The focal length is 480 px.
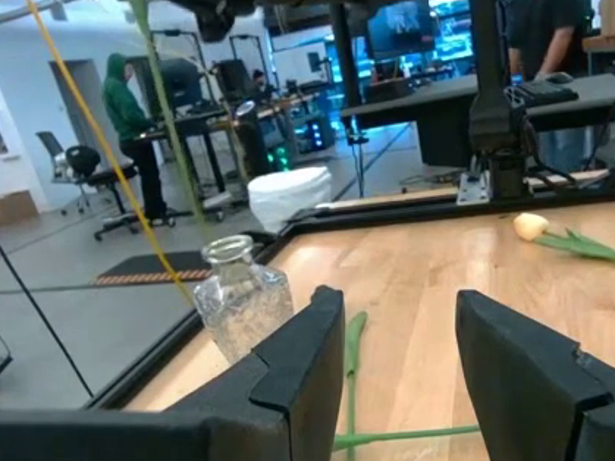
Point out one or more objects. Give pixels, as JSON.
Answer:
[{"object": "stem", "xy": [175, 143]}]

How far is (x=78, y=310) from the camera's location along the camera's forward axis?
3.139 m

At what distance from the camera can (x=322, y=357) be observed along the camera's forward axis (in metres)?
0.075

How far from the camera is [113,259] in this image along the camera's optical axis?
3.994m

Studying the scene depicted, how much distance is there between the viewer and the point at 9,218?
18.740 ft

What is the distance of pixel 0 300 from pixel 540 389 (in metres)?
4.220

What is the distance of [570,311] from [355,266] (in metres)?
0.289

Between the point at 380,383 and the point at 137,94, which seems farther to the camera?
the point at 137,94

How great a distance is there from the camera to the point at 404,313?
0.494 m

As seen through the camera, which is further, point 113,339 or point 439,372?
point 113,339

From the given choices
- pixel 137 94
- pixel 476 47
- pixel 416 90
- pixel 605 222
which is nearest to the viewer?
pixel 605 222

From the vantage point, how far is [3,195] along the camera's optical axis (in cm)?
579.1

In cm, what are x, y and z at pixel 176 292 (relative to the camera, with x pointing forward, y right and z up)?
(304.7, -79.7, -38.7)

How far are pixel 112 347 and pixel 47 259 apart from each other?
2.300 meters

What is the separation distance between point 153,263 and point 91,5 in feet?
10.608

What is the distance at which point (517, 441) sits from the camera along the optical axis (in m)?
0.075

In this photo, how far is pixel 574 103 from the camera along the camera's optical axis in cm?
112.3

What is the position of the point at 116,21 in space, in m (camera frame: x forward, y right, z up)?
(5.332, -2.018, 2.236)
